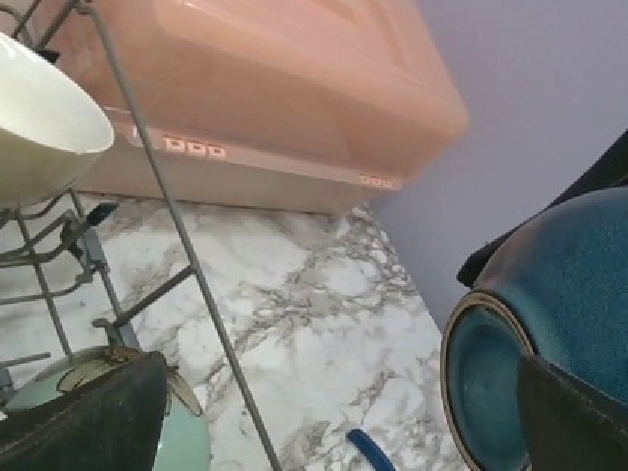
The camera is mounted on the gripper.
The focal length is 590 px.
**Question:** Along the viewing direction, how far away is the spot at pixel (375, 304)? Report lengths in centimeters. Return JSON.
**Answer:** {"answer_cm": 74.1}

**Question:** Estimate how far from the lens the spot at pixel (301, 26) is. Report lengths in centimeters. Return JSON.
**Answer:** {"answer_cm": 46.2}

**Question:** What's the z-distance of the spot at pixel (151, 17) from the camera? Report lengths in centimeters. Return JSON.
**Answer:** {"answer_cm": 37.7}

**Question:** From where this photo was taken, how far away is the spot at pixel (189, 202)? Report lengths in centimeters. Return JSON.
**Answer:** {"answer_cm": 59.8}

**Question:** What distance separates the spot at pixel (80, 14) from the camera? Report lengths in centimeters. Return JSON.
**Answer:** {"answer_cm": 38.5}

**Question:** Find the real distance, not the image one, between the spot at pixel (80, 14) and the spot at pixel (189, 202). Report lengths in centimeters. Return JSON.
**Answer:** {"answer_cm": 23.7}

**Question:** How much distance separates the camera from the spot at pixel (318, 244)? Report lengths in centimeters. Return JSON.
**Answer:** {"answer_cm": 71.5}

**Question:** Estimate the distance from the camera to the spot at pixel (160, 104). Report lengths in centimeters. Return JSON.
**Answer:** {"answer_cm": 42.6}

